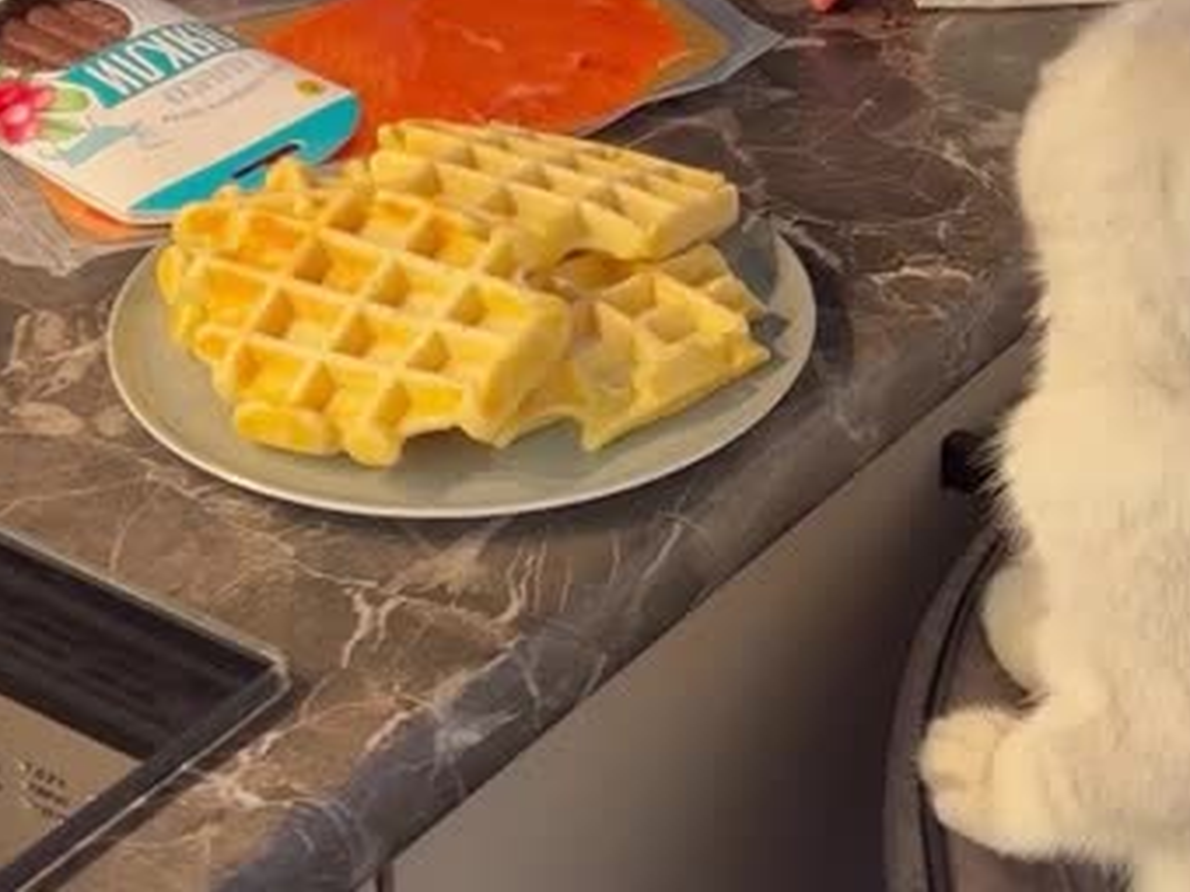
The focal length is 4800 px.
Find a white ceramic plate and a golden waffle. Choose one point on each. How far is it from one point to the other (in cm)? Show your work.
White ceramic plate: pixel (460, 456), depth ≈ 174.4 cm
Golden waffle: pixel (358, 316), depth ≈ 175.1 cm
Gap in the image plane ≈ 6.3 cm
Depth gap = 175.1 - 174.4 = 0.7 cm
Total distance = sqrt(gap in the image plane^2 + depth gap^2) = sqrt(6.3^2 + 0.7^2) = 6.3 cm
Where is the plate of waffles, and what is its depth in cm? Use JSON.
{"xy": [460, 327], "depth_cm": 173.1}
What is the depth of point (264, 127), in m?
1.90
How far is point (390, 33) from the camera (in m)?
2.02
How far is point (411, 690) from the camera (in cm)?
165.1
